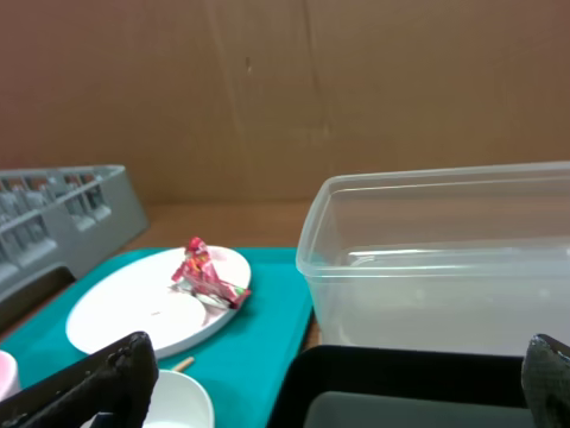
By how much should the gripper move forward to bring its tips level with the teal tray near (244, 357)?
Answer: roughly 187 mm
From the wrist camera view, how far is the smooth white plate near (131, 303) from the fingertips?
Answer: roughly 409 mm
Can you confirm the teal tray lies to the right of the end effector? (yes/no)
Answer: no
What's the vertical misalignment between the gripper heading and the teal tray, seen in the wrist cam?
Answer: down: 190 mm
